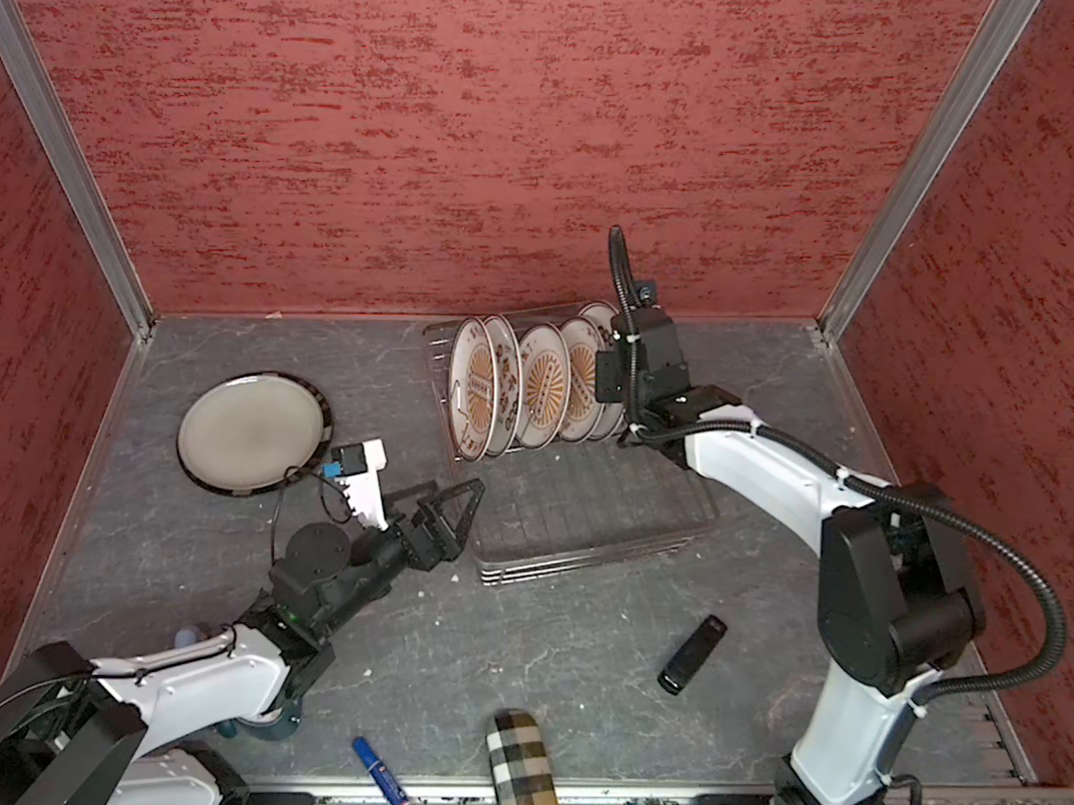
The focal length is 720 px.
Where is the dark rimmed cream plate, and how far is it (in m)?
(248, 433), 1.062 m
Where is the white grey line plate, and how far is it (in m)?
(248, 432), 1.063 m
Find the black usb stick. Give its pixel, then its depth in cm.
(674, 676), 83.7 cm
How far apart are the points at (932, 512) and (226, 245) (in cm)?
101.6
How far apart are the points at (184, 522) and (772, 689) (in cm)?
77.9
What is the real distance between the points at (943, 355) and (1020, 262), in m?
0.166
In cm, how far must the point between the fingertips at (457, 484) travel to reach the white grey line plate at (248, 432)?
40.8
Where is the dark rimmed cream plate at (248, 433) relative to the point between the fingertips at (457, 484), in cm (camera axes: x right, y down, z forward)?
-30.6, -4.0, 26.5
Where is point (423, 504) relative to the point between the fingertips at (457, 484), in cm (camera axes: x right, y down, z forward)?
-3.3, 0.6, -9.7
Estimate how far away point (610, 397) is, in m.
0.881
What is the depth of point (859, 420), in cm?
119.6
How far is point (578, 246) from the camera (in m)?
1.165
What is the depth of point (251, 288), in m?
1.242
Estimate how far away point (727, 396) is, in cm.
69.9
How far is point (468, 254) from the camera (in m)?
1.172
